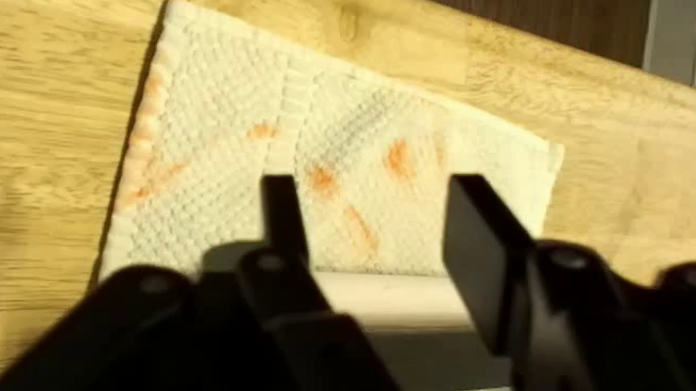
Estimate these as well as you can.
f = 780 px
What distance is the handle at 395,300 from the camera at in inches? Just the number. 14.2
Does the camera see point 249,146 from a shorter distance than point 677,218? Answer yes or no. Yes.
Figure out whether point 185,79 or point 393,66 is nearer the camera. point 185,79
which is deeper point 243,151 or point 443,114 point 443,114
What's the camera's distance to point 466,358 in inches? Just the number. 12.1
